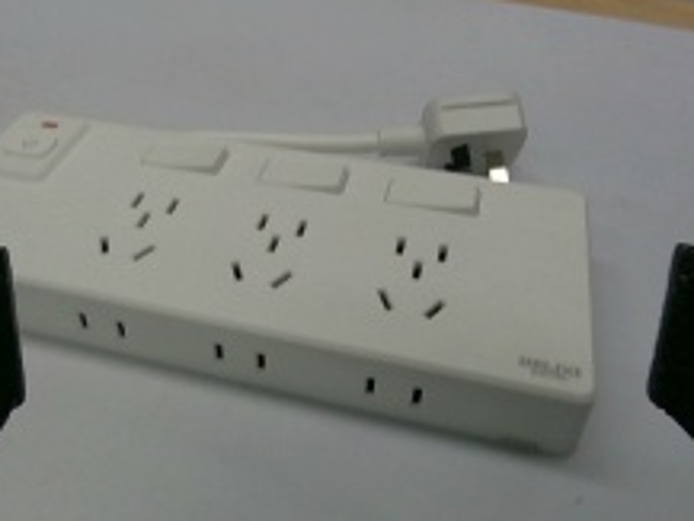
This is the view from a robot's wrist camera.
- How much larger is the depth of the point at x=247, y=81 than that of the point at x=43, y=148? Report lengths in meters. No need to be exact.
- Around 0.09 metres
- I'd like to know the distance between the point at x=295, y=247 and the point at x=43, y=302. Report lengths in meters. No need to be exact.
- Around 0.08 metres
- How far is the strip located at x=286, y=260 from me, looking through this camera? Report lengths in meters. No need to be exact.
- Around 0.21 metres
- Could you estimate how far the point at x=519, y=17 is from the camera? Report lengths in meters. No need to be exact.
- Around 0.40 metres
